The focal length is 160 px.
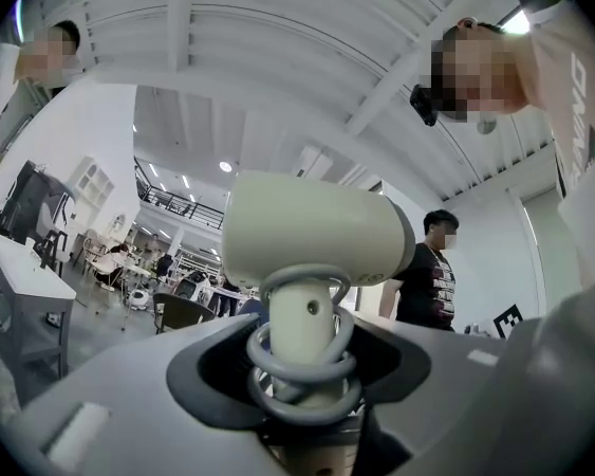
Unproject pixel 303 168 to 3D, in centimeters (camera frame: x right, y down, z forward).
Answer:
(22.4, -251.5, 549.0)

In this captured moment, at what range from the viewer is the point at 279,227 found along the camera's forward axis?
0.08 meters

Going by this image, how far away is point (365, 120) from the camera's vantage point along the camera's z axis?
1.19 m

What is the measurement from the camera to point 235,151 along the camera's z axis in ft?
20.29

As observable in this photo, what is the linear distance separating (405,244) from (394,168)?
1.94 meters

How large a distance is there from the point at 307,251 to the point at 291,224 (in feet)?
0.06

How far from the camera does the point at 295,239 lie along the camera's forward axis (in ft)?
0.28

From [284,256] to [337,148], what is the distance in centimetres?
173.9

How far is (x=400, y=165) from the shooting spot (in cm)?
161.7

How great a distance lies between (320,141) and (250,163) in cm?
609.1

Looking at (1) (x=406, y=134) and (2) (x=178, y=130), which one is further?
(2) (x=178, y=130)

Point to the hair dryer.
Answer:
(314,243)

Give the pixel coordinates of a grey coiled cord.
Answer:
(299, 372)

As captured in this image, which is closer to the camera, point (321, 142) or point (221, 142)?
point (321, 142)

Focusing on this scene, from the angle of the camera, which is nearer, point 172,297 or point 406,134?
point 172,297

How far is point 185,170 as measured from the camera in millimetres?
5712

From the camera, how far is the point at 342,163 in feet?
17.23

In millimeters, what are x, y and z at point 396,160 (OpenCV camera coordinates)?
(1192, -936, 1613)

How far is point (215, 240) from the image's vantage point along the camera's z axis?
6170 mm
